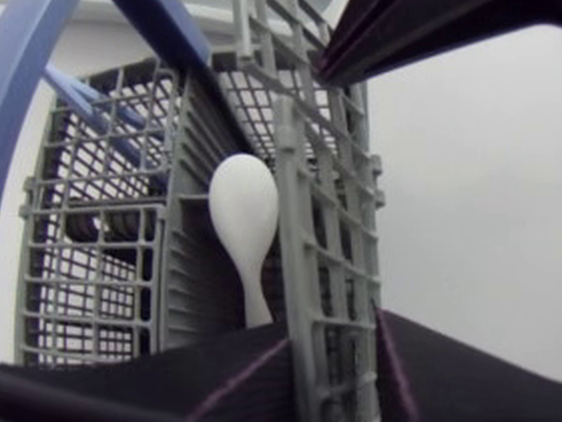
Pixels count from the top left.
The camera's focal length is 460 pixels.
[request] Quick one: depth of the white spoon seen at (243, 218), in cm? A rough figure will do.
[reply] Roughly 17 centimetres.
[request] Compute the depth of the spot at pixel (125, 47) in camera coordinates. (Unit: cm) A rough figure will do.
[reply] The camera is 36 centimetres from the spot at pixel (125, 47).
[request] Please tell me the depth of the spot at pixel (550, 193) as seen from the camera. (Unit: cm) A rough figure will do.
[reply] The depth is 25 centimetres.
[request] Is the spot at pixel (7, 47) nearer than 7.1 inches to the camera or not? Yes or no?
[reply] yes
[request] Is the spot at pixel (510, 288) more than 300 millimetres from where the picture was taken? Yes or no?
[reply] no
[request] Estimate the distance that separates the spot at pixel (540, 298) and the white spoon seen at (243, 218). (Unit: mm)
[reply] Around 188 millimetres, point to point.
